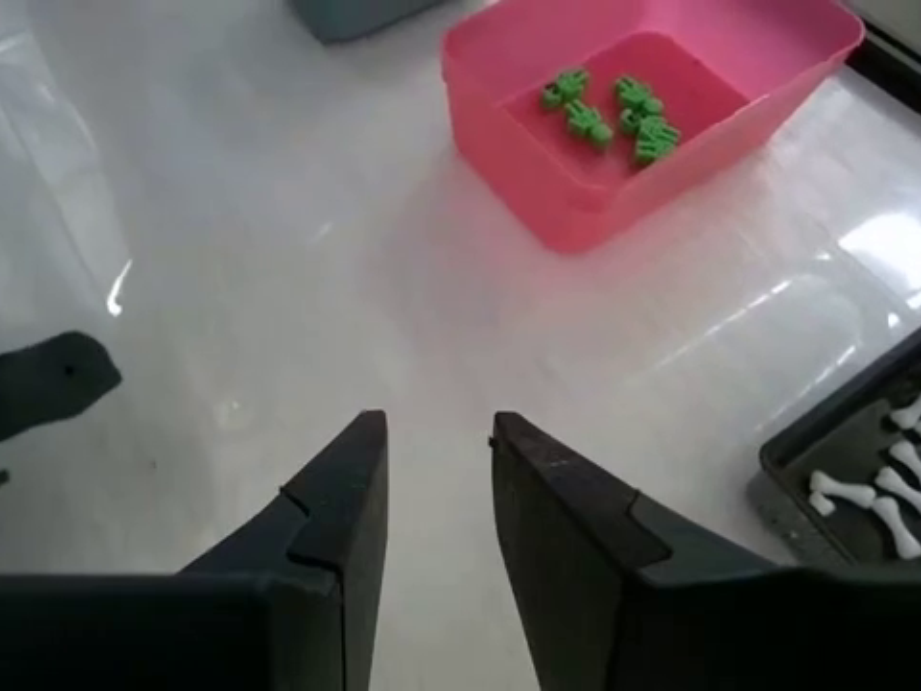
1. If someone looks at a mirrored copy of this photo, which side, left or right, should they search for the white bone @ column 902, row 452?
Left.
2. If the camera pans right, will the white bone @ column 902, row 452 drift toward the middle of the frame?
Yes.
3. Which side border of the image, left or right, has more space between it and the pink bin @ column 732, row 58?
Left.
